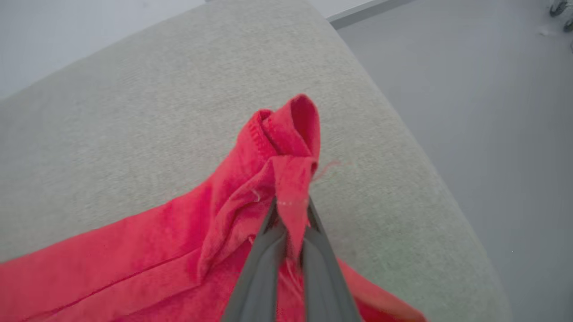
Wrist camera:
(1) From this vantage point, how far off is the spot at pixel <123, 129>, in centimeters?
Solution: 22.6 cm
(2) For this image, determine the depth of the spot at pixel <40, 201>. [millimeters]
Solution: 213 mm
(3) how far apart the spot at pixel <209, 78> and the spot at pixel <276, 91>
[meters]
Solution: 0.073 m
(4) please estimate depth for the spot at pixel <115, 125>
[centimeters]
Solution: 22.8 cm
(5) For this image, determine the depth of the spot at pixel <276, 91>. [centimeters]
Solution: 21.5 cm
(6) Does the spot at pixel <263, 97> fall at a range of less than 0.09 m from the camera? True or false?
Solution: False
